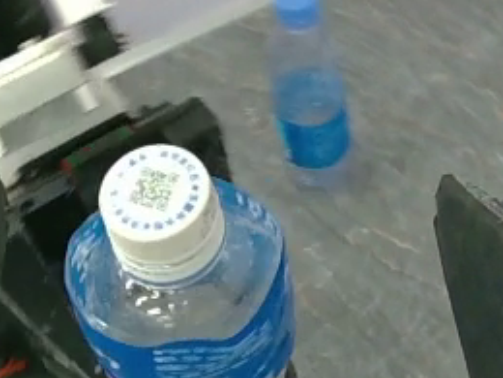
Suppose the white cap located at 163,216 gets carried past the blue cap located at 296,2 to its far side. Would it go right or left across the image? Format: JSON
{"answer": "right"}

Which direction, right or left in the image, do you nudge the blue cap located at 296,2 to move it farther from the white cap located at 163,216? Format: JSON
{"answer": "right"}

